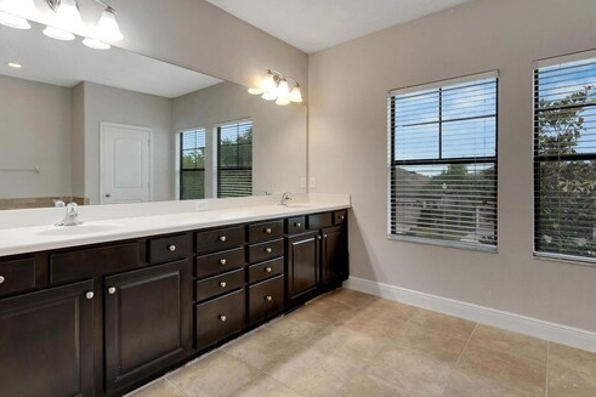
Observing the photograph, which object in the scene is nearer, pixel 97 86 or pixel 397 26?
pixel 97 86

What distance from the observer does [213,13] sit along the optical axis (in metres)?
2.52

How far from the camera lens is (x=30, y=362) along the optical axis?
1.27 metres

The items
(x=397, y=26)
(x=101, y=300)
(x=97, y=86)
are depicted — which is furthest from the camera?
(x=397, y=26)

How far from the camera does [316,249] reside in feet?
9.89

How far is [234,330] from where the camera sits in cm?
221

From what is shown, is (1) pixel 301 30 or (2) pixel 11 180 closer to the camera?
(2) pixel 11 180

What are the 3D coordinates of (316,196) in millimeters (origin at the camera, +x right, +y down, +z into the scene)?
(187, -39, 3645)

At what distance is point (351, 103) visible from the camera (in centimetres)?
330

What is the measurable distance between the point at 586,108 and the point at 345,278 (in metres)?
2.35

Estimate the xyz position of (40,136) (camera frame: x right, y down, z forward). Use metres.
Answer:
(-1.51, -0.36, 1.69)

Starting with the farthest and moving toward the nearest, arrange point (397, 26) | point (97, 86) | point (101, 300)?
point (397, 26)
point (97, 86)
point (101, 300)

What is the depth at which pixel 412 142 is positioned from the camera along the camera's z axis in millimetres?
3033

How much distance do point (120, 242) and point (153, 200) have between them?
0.77m

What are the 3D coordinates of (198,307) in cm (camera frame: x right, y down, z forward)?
(-62, 67, 194)

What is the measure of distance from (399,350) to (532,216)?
138 centimetres

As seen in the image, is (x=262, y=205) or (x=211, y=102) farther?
(x=262, y=205)

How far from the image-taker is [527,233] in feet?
8.40

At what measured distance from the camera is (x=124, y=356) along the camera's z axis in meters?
1.59

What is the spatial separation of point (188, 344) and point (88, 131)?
148 centimetres

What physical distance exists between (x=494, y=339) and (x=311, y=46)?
309 cm

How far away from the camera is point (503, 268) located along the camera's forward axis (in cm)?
268

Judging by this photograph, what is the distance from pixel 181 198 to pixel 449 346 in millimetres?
2227
